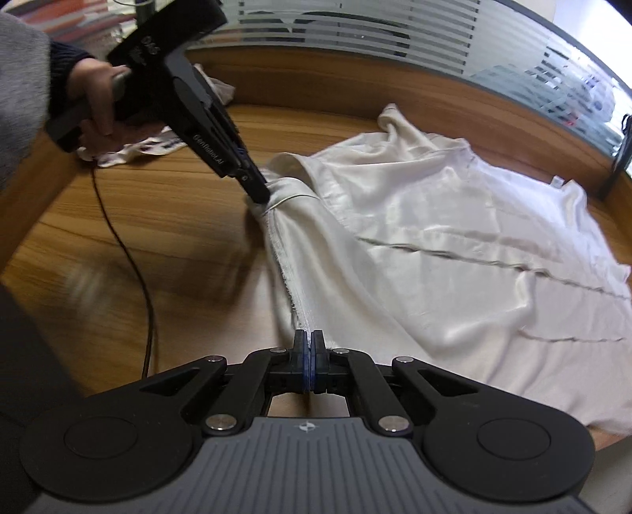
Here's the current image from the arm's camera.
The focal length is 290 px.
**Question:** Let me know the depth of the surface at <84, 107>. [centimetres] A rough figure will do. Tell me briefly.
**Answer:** Somewhere near 15 cm.

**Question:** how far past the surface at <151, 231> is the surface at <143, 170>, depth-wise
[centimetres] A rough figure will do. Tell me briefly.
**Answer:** Just about 8 cm.

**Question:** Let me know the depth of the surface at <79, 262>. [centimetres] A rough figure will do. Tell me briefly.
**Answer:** About 28 cm.

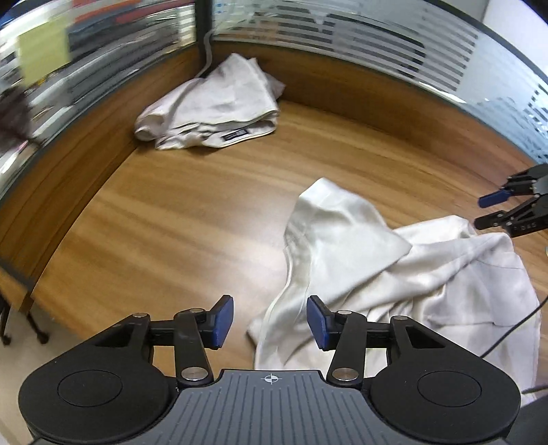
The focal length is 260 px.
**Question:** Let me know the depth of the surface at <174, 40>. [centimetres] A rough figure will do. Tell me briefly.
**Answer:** Somewhere near 38 cm.

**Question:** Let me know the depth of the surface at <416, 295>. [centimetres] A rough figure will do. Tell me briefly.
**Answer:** About 28 cm.

